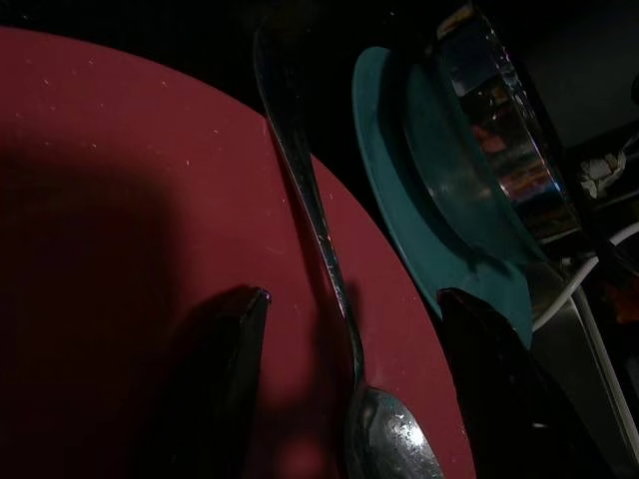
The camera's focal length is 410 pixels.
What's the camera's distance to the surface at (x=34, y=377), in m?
approximately 0.072 meters
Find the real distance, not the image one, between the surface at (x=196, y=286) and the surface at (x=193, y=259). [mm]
approximately 7 millimeters
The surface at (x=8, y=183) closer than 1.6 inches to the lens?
no
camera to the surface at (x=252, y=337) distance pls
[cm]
approximately 9.3 centimeters
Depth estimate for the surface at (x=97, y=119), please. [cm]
approximately 9.7 centimeters
